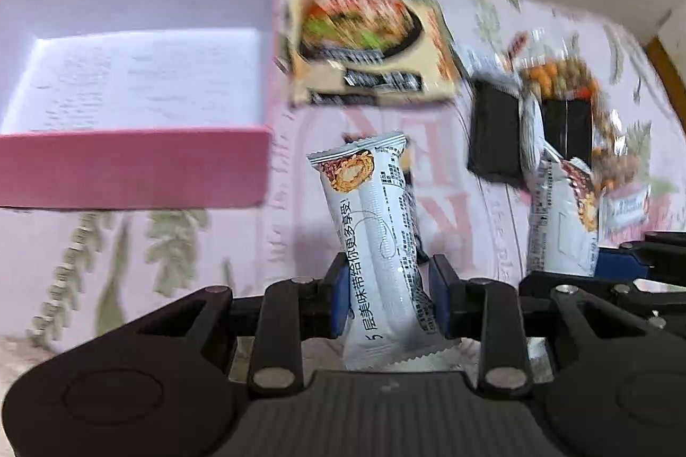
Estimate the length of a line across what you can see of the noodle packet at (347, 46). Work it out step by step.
Physical size ≈ 16.9 cm
Endpoints: (288, 46), (449, 46)
Size in pixels = 449 - 288 = 161 px
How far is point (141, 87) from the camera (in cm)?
32.0
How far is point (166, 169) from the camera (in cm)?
23.0
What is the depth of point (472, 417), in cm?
4.9
